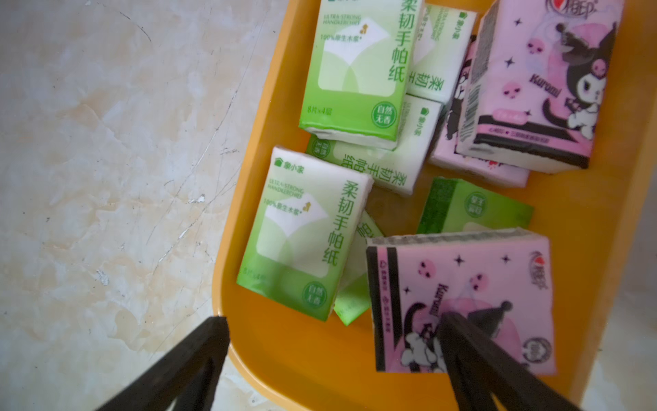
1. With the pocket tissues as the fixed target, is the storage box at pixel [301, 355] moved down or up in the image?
Up
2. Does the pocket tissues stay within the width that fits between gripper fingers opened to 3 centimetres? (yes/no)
No
